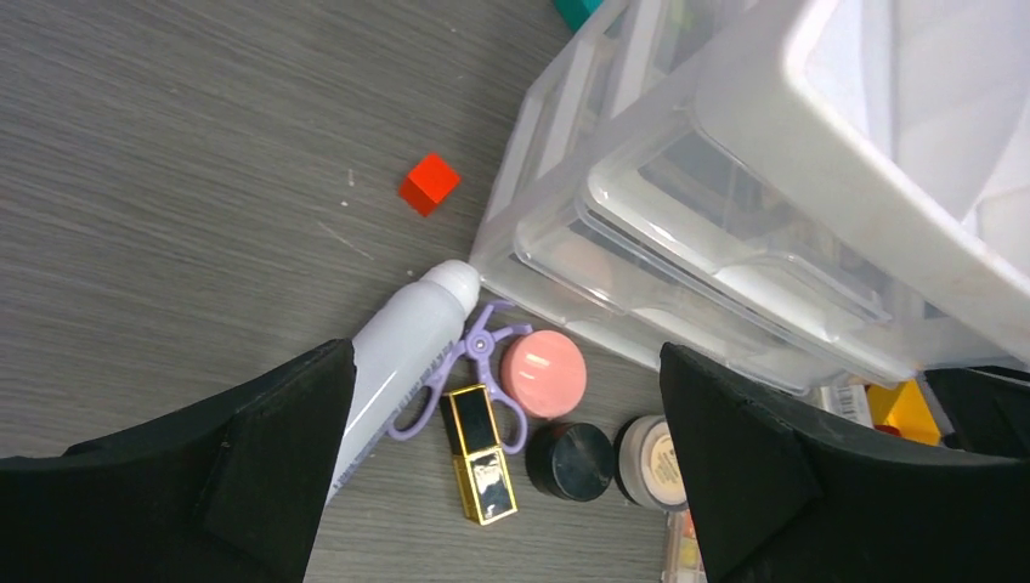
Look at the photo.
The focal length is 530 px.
(1) Not the pixel distance, the real one: how far is the white bottle located at x=409, y=334 from the organizer located at x=759, y=207?
Solution: 0.170 m
(2) How wide is the small red cube from the gripper's point of view?
Solution: 0.033 m
(3) Depth comparison between the small red cube and the organizer: which is farther?
Solution: The small red cube
